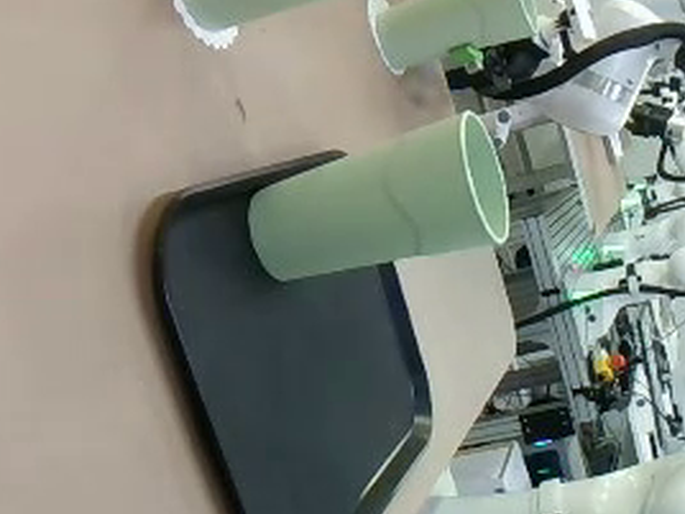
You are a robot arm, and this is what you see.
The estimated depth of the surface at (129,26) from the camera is 54.8 cm.
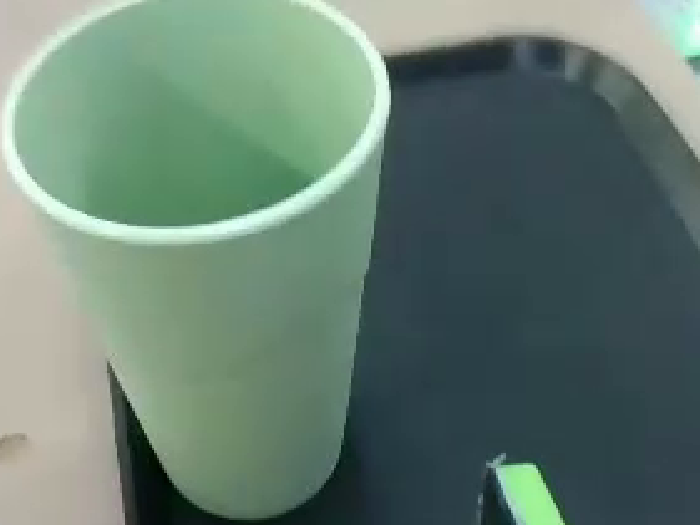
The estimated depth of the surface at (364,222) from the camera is 20.4 cm.
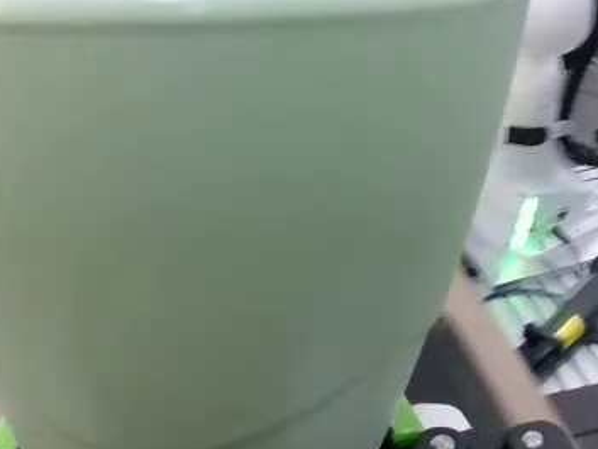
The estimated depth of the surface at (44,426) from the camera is 7.4 cm.
